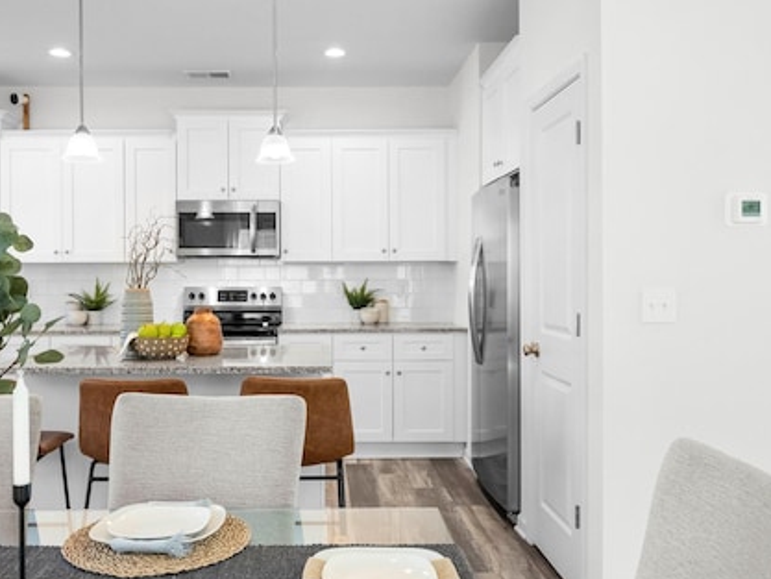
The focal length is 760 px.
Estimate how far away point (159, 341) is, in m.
2.98
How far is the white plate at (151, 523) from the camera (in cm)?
142.5
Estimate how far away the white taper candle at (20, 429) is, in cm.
99.9
